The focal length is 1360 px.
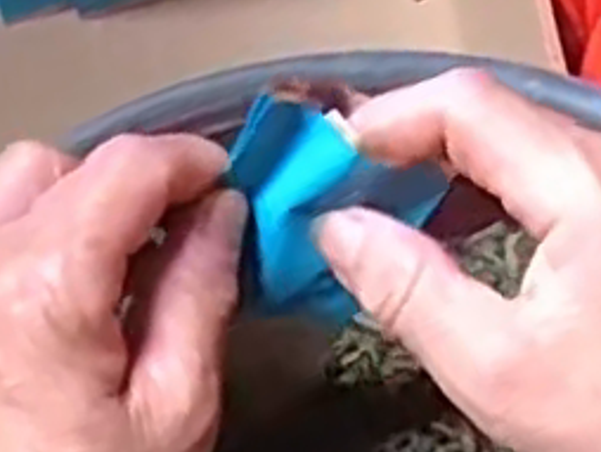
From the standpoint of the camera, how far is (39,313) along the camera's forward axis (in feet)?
0.97

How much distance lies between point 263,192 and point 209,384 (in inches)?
2.06

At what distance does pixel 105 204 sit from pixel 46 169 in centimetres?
4.4

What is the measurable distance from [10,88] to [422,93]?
0.971 ft

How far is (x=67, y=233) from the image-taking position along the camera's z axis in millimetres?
301

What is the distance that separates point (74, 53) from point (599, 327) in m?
0.34

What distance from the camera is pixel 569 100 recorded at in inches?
17.75

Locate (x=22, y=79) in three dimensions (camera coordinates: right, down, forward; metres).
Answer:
(-0.118, -0.062, 0.570)

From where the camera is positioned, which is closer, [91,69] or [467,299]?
[467,299]

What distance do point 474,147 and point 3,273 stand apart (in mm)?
110

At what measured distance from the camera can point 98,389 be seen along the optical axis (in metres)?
0.30

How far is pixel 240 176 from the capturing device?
33.5cm

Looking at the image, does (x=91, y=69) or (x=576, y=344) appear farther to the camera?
(x=91, y=69)

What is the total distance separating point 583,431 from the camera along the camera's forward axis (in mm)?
303

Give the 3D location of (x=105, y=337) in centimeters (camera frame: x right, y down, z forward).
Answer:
(-4.3, 2.5, 30.2)

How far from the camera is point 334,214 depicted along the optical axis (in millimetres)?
335

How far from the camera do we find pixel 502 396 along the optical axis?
30.4cm

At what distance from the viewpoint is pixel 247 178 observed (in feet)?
1.10

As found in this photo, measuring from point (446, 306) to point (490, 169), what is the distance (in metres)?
0.03

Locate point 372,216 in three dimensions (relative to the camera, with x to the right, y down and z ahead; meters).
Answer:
(0.017, -0.002, 0.331)
